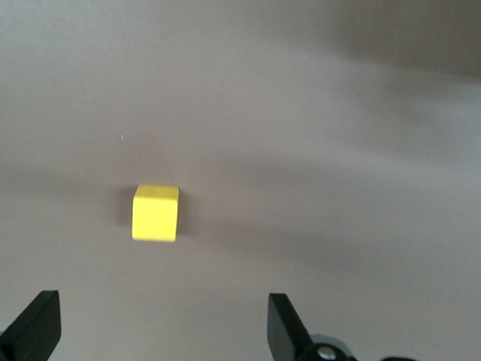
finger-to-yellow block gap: 233 mm
